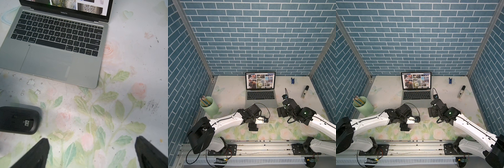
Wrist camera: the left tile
Query: How much does the wrist need to advance for the fingertips to be even with the slim silver-grey laptop at (85, 69) in centimeters? Digits only.
Result: 20.7
Query: Need the left-right offset of the slim silver-grey laptop at (85, 69) wrt the fingertips. Report lengths in centimeters.
Result: 1.5 left
